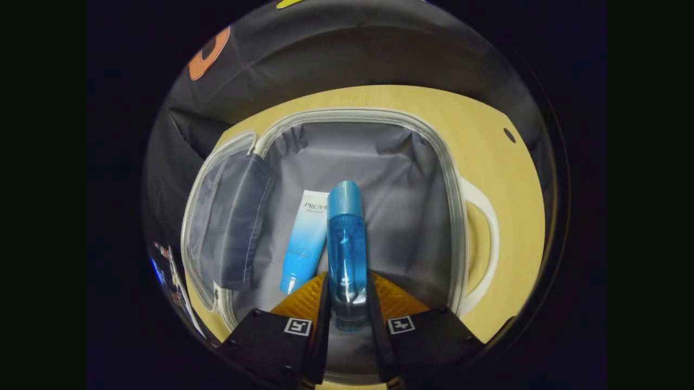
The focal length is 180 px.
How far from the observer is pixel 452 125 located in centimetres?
27.9

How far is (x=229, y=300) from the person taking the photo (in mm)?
120

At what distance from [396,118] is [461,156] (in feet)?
0.533

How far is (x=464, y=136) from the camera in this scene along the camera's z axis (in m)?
0.263

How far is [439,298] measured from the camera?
4.17 inches

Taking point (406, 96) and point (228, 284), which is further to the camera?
point (406, 96)

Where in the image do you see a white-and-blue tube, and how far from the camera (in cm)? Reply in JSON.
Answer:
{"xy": [304, 238], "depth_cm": 16.3}

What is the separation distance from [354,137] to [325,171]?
6.7 centimetres

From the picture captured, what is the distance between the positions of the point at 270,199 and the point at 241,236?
6.8 cm

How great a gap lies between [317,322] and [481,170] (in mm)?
323

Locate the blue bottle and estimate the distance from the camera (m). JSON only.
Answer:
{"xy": [346, 244], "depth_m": 0.156}

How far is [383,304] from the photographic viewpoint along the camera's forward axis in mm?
97

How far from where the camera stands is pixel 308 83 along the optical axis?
0.392 metres

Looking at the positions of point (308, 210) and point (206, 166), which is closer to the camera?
point (308, 210)

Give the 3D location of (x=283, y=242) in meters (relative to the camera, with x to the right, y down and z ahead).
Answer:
(-0.082, 0.062, 0.188)

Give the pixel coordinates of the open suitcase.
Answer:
[450, 179]

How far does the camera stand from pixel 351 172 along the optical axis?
0.756 ft

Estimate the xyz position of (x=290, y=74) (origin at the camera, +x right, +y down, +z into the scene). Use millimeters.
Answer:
(-178, -418, 354)

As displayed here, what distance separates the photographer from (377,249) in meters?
0.175

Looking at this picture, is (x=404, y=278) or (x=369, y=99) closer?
(x=404, y=278)
